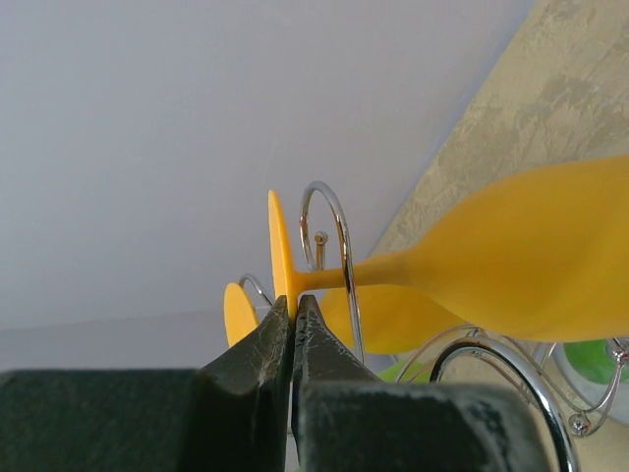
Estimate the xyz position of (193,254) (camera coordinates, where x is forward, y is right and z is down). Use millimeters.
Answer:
(538, -178, 21)

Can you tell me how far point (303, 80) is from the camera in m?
0.412

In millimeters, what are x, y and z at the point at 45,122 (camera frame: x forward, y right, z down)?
(354, -257, -109)

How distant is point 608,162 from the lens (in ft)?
0.528

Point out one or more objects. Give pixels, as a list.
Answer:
- orange wine glass (511,266)

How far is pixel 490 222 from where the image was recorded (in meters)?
0.152

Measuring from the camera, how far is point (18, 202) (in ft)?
1.301

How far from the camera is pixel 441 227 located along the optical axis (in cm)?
16.1

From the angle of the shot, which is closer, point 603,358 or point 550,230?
point 550,230

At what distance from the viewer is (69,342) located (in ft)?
1.714

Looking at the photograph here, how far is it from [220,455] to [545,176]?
16.6 cm

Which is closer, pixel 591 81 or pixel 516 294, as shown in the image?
pixel 516 294

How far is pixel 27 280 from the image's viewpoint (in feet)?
1.532

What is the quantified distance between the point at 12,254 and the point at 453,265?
0.498m

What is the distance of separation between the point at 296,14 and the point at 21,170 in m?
0.312

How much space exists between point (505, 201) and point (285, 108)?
1.063 feet

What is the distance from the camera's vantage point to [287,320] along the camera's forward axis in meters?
0.117
